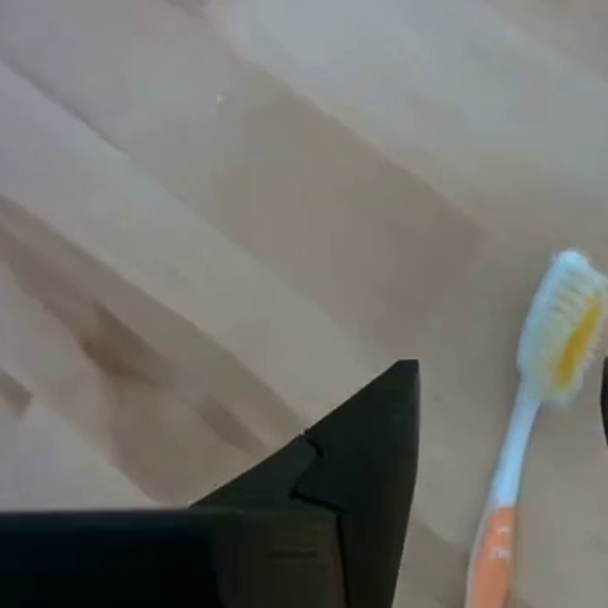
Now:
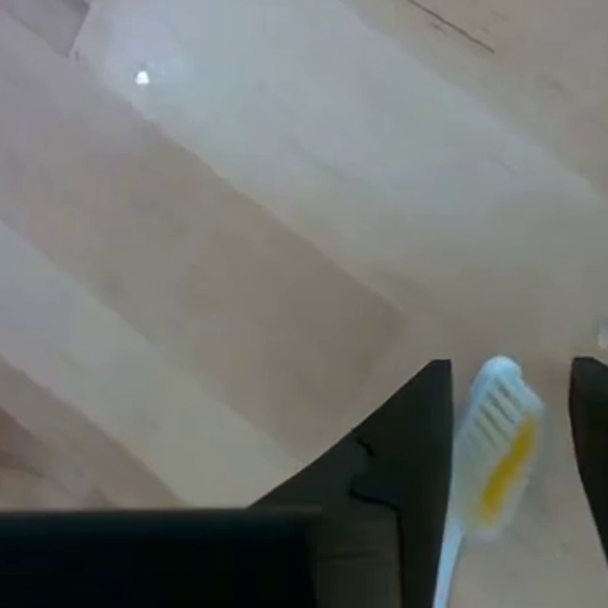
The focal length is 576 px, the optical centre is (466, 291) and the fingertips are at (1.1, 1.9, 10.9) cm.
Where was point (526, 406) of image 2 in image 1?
[595, 285]
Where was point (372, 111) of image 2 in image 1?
[465, 60]
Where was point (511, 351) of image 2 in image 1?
[579, 248]
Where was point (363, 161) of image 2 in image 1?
[456, 101]
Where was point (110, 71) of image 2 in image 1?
[237, 33]
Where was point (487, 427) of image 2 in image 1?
[561, 305]
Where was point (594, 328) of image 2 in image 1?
out of view
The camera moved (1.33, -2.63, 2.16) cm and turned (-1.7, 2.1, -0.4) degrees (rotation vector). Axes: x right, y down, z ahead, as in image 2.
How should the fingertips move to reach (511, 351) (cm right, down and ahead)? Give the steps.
Same point in image 1: (579, 248)
Lens distortion: small
With the camera's turn undone = (579, 248) rotated by (1.7, -2.1, 0.4) degrees = (558, 232)
Shift in y = 232 - 351 = -119 px
Pixels from centre = 232 - 291 = -59 px
Depth = (focal length × move down - pixels from centre × move ahead) / shift = (576 × (-2.63) - (-59) × 2.16) / (-119) = (-1514.88 - (-127.44)) / (-119) = -1387.44 / (-119) = 11.7 cm
Right of the camera = (x - centre x) × depth / focal length = (511 - 466) × 11.7 / 576 = 0.9 cm
Down from the camera = (y - centre y) × depth / focal length = (351 - 291) × 11.7 / 576 = 1.2 cm
Offset = (right, down, depth) - fingertips = (0.9, 1.2, 11.7) - (1.1, 1.9, 10.9) = (-0.2, -0.7, 0.8) cm
Between the fingers? maybe
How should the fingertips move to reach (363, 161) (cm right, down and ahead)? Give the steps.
Same point in image 1: (456, 101)
Lens distortion: small
With the camera's turn undone = (456, 101) rotated by (1.7, -2.1, 0.4) degrees = (436, 81)
Shift in y = 81 - 161 = -80 px
Pixels from centre = 81 - 291 = -210 px
Depth = (focal length × move down - pixels from centre × move ahead) / shift = (576 × (-2.63) - (-210) × 2.16) / (-80) = (-1514.88 - (-453.6)) / (-80) = -1061.28 / (-80) = 13.3 cm
Right of the camera = (x - centre x) × depth / focal length = (363 - 466) × 13.3 / 576 = -2.4 cm
Down from the camera = (y - centre y) × depth / focal length = (161 - 291) × 13.3 / 576 = -3.0 cm
Offset = (right, down, depth) - fingertips = (-2.4, -3.0, 13.3) - (1.1, 1.9, 10.9) = (-3.5, -4.9, 2.4) cm
Between the fingers? no
